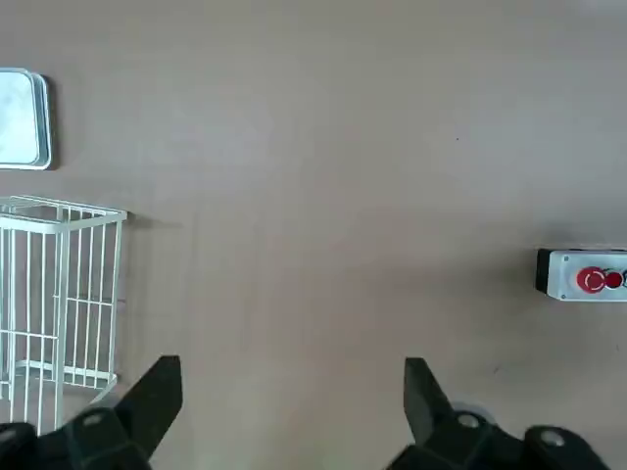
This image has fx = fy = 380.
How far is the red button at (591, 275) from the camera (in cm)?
53.5
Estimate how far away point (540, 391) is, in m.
0.655
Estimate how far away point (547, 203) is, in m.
0.605
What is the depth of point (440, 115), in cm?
58.7
